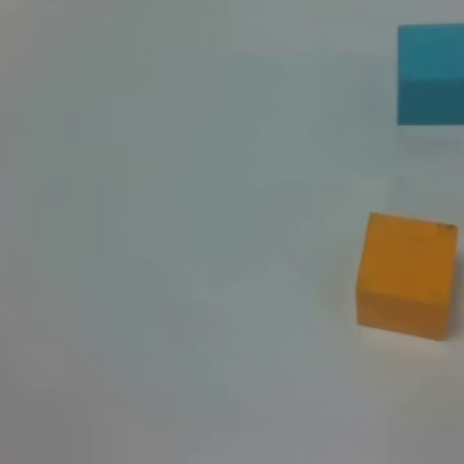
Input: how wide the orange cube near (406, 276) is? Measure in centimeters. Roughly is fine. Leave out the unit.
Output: 4
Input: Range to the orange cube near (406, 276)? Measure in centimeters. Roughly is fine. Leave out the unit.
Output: 35
